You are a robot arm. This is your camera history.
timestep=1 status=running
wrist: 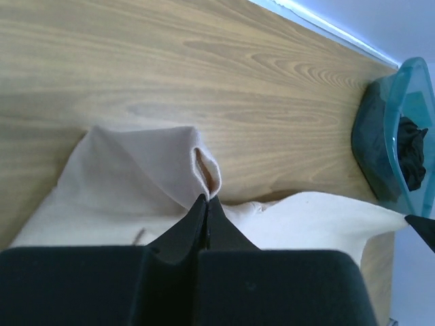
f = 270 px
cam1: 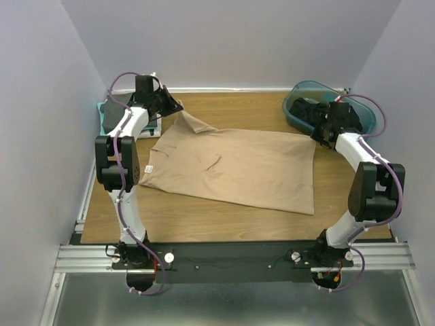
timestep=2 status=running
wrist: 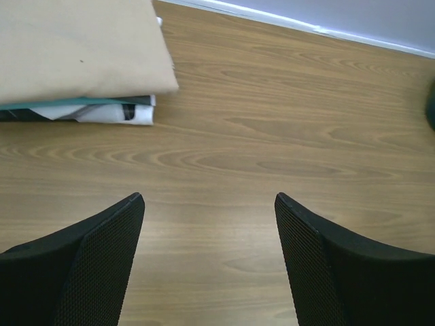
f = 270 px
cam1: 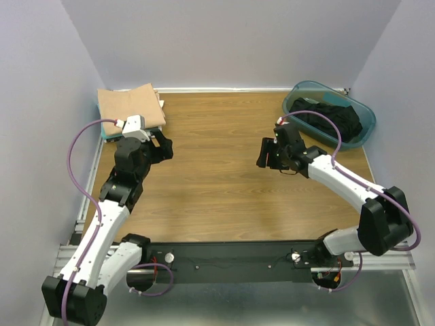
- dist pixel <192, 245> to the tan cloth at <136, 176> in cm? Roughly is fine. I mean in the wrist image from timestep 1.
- approximately 17 centimetres
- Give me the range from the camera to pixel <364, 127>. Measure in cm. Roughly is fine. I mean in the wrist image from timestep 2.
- approximately 50 centimetres
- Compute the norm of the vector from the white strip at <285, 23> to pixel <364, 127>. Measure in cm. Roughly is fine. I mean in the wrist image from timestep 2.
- approximately 26 centimetres
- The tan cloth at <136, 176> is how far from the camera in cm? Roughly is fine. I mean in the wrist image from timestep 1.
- approximately 23 centimetres
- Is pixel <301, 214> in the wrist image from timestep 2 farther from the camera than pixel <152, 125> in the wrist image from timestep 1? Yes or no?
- no
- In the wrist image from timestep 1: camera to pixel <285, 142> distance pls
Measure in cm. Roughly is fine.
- approximately 38 centimetres
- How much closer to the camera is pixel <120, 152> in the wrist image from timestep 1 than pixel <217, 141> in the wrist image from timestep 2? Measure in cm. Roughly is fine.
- 20 centimetres
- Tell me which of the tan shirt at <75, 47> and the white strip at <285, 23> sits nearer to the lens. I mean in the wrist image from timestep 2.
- the tan shirt
